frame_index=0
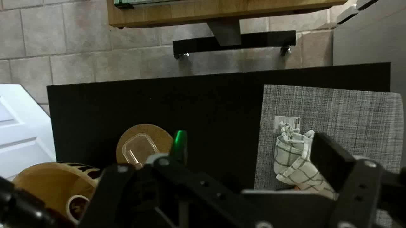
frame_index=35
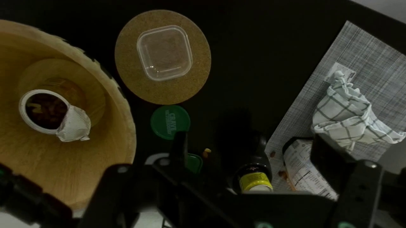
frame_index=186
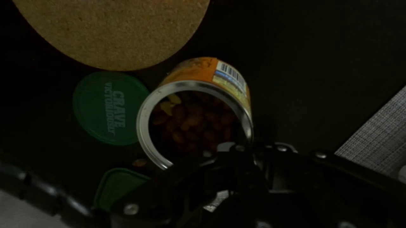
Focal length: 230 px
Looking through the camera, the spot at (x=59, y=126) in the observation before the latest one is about 0.43m away.
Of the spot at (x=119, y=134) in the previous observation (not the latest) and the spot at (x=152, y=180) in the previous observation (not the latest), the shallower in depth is the spot at (x=152, y=180) in the previous observation (not the latest).
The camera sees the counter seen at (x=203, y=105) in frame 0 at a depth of 0.60m.
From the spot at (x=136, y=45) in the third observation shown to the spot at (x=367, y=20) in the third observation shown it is 0.21m.
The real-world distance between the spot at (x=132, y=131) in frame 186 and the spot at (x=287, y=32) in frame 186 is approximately 0.19m.
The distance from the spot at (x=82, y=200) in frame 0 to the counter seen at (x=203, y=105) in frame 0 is 0.40m.
